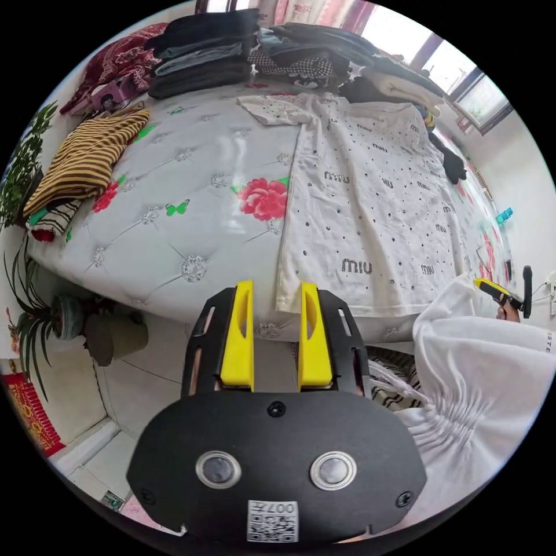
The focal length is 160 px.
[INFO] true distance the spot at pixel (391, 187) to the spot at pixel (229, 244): 12.4 in
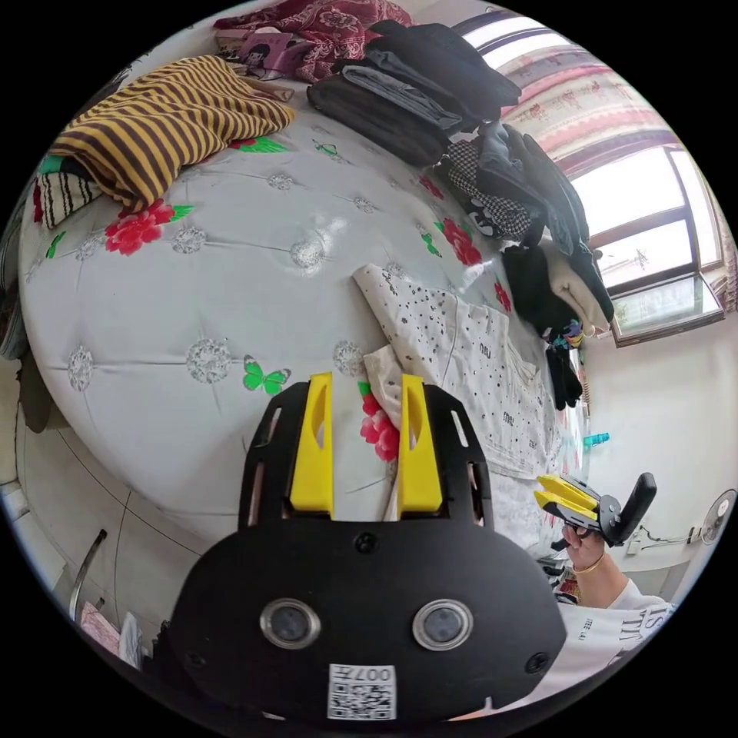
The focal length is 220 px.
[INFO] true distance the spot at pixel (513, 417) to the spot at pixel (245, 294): 17.7 in
